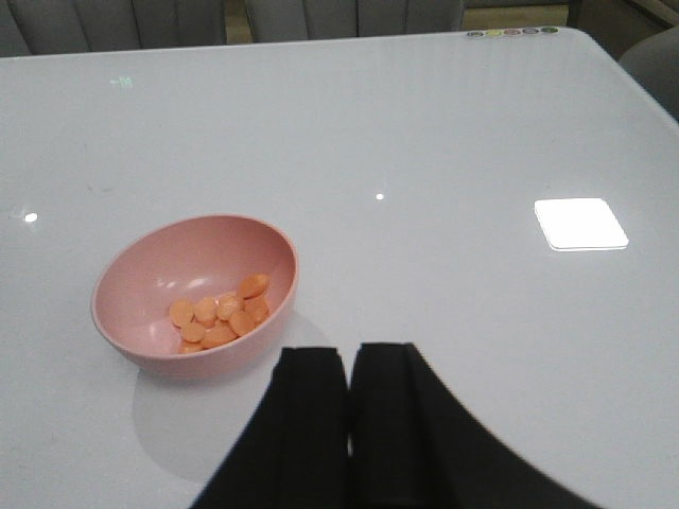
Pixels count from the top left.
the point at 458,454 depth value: 7.5 cm
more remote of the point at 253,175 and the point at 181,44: The point at 181,44
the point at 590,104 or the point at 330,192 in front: The point at 330,192
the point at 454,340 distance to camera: 37.0 cm
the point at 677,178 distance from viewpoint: 50.4 cm
